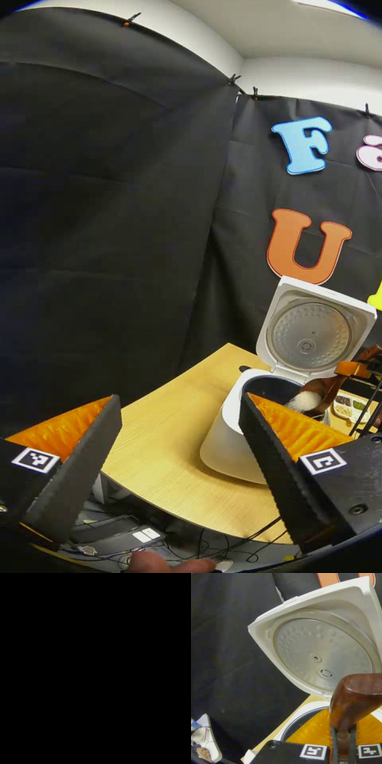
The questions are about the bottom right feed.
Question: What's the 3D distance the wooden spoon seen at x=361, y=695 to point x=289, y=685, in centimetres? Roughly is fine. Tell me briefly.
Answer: The real-world distance between the wooden spoon seen at x=361, y=695 and point x=289, y=685 is approximately 86 cm.

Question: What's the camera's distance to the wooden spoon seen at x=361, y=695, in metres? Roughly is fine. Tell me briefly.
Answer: The camera is separated from the wooden spoon seen at x=361, y=695 by 0.06 m.

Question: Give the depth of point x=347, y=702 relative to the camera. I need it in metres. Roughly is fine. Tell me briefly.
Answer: From the viewpoint of this photo, point x=347, y=702 is 0.07 m away.

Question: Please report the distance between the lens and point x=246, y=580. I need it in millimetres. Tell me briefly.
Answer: Along the camera's viewing axis, point x=246, y=580 is 623 mm out.

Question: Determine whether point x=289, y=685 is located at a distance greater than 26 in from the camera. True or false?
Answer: true

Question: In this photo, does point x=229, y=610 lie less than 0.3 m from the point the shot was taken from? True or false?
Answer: false

